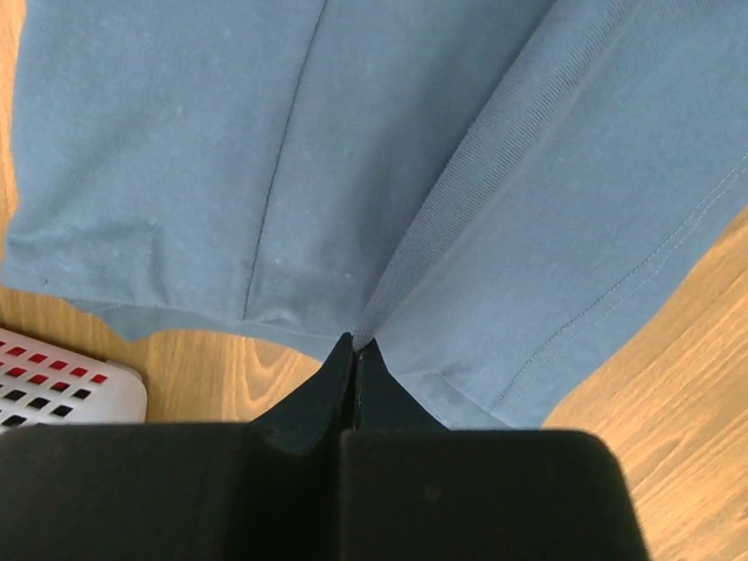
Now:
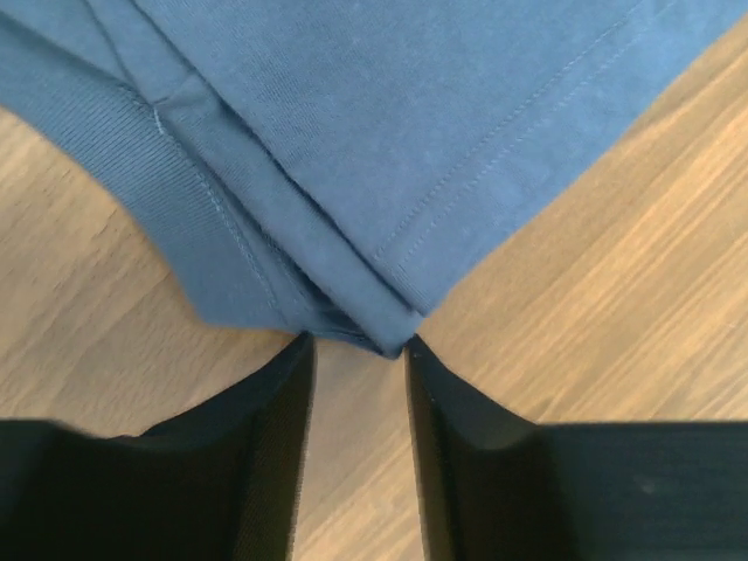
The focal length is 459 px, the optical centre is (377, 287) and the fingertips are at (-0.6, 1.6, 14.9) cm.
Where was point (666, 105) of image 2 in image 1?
[725, 230]
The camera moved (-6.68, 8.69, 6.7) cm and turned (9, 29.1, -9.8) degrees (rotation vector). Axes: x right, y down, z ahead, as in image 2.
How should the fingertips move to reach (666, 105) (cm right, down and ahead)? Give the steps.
Same point in image 1: (725, 230)
Lens distortion: small
Corrected for the turn = (725, 230) rotated by (-9, -29.1, 9.8) degrees = (441, 338)
Disparity in y = 338 - 105 = 233 px
Pixels from centre = 338 - 287 = 51 px
Depth = (focal length * move down - pixels from centre * move ahead) / disparity = (459 * 8.69 - 51 * 6.7) / 233 = (3988.71 - 341.7) / 233 = 3647.01 / 233 = 15.7 cm
Right of the camera = (x - centre x) * depth / focal length = (666 - 377) * 15.7 / 459 = 9.9 cm
Down from the camera = (y - centre y) * depth / focal length = (105 - 287) * 15.7 / 459 = -6.2 cm
From the fingertips = (right, down, depth) - fingertips = (9.9, -6.2, 15.7) - (-0.6, 1.6, 14.9) = (10.5, -7.8, 0.8) cm
Would the fingertips close on that exact spot? no
